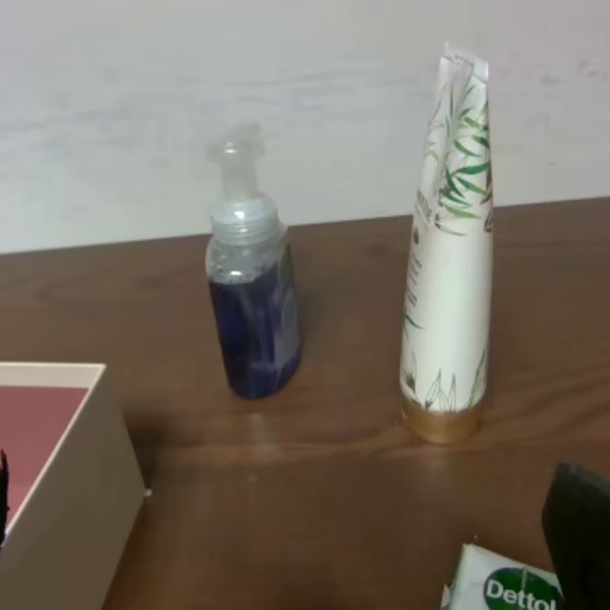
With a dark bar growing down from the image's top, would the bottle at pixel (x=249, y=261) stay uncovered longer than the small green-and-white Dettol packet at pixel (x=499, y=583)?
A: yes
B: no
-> B: no
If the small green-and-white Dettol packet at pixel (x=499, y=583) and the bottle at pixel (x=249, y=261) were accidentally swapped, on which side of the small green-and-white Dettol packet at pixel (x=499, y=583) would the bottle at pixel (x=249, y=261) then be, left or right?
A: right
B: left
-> A: right
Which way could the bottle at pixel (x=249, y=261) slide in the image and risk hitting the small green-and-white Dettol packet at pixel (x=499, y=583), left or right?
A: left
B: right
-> B: right
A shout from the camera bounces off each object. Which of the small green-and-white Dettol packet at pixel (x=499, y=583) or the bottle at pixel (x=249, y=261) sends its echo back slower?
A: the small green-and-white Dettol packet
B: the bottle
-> B: the bottle
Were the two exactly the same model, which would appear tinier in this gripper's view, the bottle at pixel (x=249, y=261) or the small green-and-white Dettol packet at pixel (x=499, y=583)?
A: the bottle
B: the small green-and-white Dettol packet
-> A: the bottle
